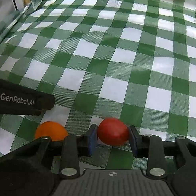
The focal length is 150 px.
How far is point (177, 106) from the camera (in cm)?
18.6
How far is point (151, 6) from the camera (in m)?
0.308
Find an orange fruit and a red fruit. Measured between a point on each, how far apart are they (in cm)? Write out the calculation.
Orange fruit: at (51, 130), depth ≈ 14.1 cm
Red fruit: at (113, 131), depth ≈ 13.2 cm
Difference in the image plane ≈ 6.4 cm
Depth difference = 14.1 − 13.2 = 0.9 cm
Straight-line distance = √(difference in the image plane² + depth difference²) = √(6.4² + 0.9²) = 6.5 cm
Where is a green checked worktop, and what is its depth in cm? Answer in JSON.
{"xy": [134, 55], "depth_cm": 22.6}
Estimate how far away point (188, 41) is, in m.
0.252
